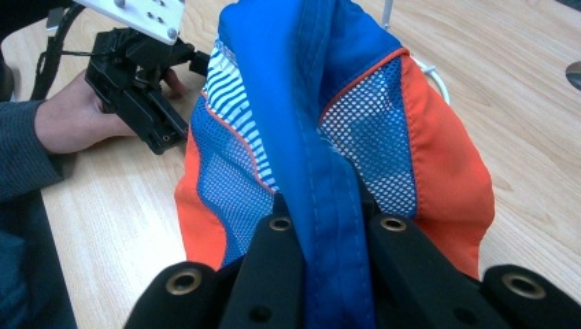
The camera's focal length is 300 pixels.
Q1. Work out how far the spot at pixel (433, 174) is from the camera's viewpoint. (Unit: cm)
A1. 10.3 cm

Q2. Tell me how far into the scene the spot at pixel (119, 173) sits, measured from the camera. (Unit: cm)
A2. 29.8 cm

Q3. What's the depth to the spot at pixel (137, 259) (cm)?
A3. 25.4 cm

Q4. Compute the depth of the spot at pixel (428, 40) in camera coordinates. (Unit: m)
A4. 0.345 m

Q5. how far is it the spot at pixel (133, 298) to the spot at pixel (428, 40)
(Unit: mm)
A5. 397 mm

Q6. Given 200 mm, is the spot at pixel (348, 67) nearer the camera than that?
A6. yes

